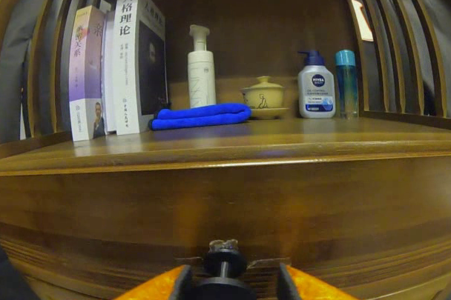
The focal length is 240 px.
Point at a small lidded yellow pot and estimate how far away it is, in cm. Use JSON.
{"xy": [263, 96], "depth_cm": 36.8}
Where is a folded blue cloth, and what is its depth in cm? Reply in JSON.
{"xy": [202, 115], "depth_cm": 31.5}
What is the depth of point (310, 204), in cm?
13.8
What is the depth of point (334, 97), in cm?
37.5
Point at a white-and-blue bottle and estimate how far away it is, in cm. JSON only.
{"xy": [316, 88], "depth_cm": 36.4}
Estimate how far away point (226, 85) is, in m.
0.45
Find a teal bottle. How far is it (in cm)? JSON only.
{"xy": [346, 82], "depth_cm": 36.2}
